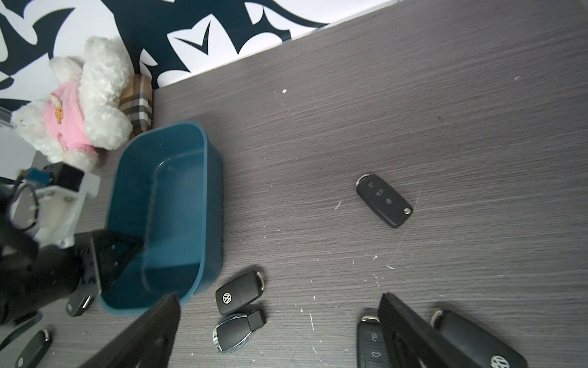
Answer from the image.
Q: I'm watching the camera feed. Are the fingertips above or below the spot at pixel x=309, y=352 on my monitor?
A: above
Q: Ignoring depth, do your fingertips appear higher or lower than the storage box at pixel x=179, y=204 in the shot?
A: lower
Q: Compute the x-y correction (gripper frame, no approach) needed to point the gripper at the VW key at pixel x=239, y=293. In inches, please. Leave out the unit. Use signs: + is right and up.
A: [-2.4, -6.0]
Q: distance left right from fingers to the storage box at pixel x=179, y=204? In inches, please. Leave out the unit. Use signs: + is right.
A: -7.4
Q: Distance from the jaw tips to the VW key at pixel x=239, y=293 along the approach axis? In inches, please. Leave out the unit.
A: 4.7
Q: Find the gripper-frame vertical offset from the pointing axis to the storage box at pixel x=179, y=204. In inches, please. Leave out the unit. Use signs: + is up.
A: -3.9
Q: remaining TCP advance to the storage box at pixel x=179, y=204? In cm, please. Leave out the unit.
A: 24.2
